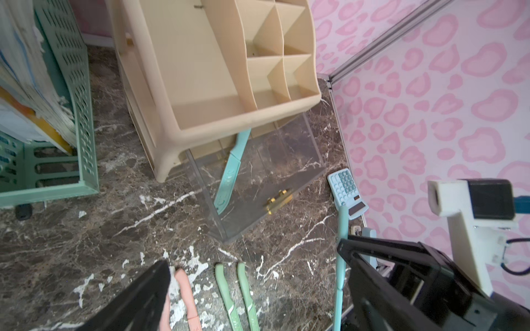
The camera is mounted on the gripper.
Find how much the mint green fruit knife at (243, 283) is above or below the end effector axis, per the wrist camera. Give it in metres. 0.311 m down.
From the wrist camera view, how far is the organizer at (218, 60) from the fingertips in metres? About 0.203 m.
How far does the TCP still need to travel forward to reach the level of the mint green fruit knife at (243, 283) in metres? About 0.190 m.
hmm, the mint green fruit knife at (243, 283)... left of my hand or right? Left.
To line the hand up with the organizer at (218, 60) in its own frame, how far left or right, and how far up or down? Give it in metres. 0.046 m left; 0.093 m up.
